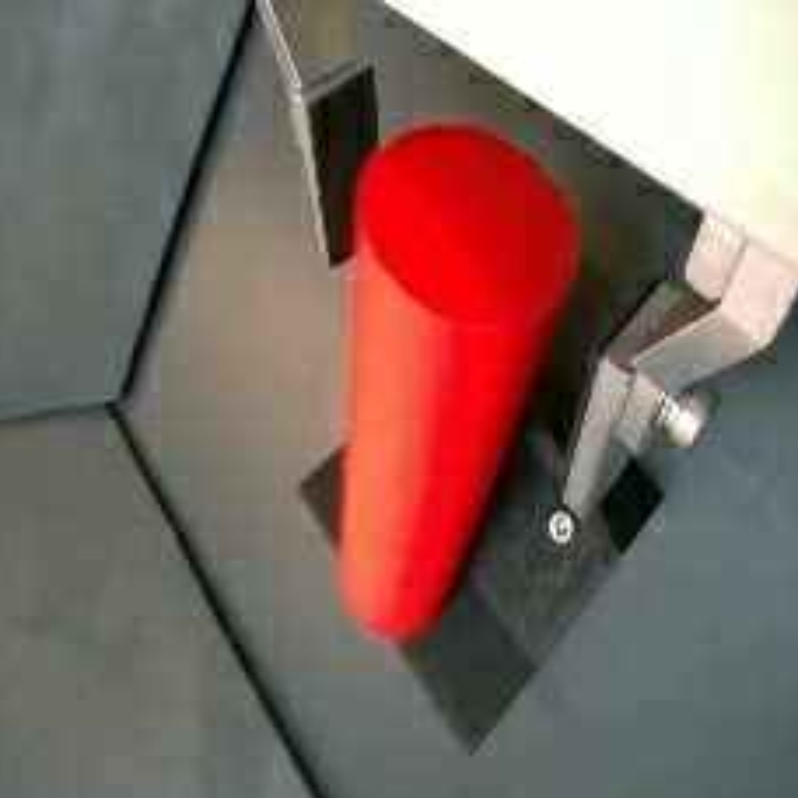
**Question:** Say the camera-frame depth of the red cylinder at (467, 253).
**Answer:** 0.116 m

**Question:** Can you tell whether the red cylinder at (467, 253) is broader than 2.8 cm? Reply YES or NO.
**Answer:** YES

